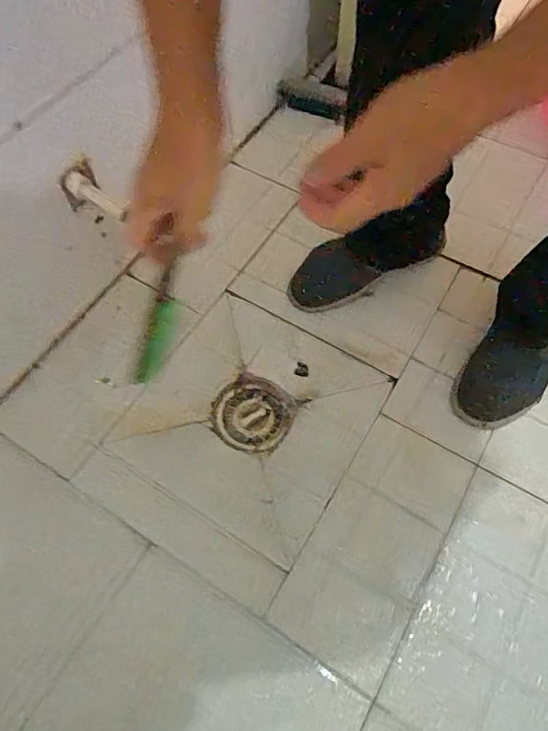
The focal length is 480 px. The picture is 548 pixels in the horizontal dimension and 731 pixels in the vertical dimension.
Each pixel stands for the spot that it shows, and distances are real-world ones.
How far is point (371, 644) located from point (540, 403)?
0.393 metres

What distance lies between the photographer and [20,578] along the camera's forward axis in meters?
0.682

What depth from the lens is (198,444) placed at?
0.669m

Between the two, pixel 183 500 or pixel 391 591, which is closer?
pixel 391 591

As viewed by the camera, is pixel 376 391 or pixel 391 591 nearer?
pixel 391 591

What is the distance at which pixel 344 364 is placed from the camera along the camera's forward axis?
0.725 m

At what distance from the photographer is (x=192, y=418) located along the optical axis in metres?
0.686

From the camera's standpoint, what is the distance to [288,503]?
0.623 m

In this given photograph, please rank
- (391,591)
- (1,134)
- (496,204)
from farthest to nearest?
(496,204)
(391,591)
(1,134)

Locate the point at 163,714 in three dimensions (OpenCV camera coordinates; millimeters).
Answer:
(-121, 381, 521)

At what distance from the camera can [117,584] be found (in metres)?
0.594

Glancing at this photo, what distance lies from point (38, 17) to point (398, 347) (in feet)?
1.967

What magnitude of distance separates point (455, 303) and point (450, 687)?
20.05 inches

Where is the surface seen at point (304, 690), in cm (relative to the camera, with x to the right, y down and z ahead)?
(3.3, 35.4, 52.1)

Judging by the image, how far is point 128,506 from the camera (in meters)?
0.631

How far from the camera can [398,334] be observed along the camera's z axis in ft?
2.450

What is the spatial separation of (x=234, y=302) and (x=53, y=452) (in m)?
0.362

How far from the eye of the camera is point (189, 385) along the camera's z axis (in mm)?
705

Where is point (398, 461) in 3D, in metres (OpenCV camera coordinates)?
(0.168, 0.129, 0.645)

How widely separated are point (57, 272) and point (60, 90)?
0.754 feet

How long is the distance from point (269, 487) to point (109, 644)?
10.32 inches

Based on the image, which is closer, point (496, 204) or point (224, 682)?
point (224, 682)

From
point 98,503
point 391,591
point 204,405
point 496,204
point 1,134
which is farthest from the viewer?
point 496,204
